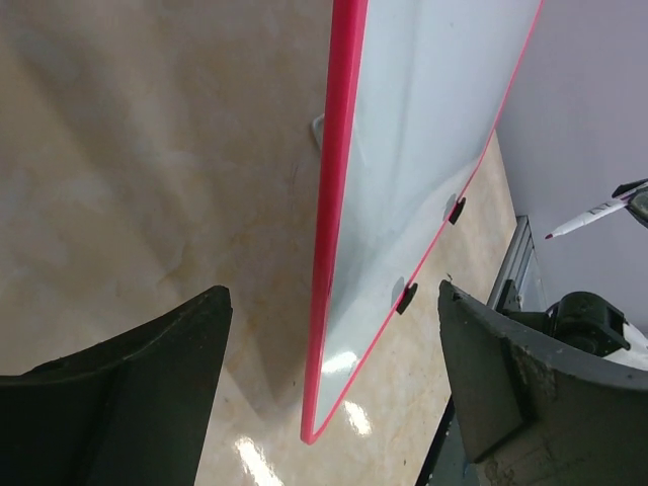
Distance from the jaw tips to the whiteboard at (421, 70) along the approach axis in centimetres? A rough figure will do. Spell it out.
Five centimetres
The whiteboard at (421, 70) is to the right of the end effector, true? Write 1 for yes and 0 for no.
1
